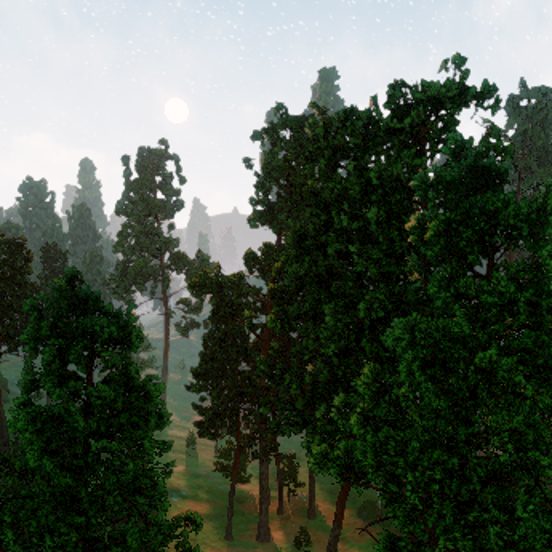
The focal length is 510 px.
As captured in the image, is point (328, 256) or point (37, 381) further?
point (328, 256)

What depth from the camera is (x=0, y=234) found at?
59714mm

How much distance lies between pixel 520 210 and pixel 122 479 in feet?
49.8

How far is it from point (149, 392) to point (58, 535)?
17.1ft

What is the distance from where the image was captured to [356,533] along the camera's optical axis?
168 ft

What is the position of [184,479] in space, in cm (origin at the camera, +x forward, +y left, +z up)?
(6036, 1117, -2511)

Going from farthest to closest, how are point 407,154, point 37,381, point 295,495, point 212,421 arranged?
point 295,495 → point 212,421 → point 407,154 → point 37,381

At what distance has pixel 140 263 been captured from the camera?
71691mm

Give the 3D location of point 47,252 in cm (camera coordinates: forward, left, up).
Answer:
(7684, 3240, 272)

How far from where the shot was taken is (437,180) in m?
16.4

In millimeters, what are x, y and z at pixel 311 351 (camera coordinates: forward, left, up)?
(32673, -2339, -4999)

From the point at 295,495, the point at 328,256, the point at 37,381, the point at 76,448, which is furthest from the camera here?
the point at 295,495

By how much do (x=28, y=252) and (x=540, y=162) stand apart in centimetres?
6998

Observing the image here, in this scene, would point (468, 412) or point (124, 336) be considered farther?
point (124, 336)

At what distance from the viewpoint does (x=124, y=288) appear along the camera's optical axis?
2920 inches

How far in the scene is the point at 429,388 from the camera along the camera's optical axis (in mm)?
14191

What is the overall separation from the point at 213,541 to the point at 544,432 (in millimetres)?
40508

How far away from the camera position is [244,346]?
149 feet

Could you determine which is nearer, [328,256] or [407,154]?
[407,154]

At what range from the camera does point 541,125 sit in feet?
256

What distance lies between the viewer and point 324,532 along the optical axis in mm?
51365

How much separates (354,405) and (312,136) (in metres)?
20.6

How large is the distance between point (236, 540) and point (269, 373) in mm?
26735
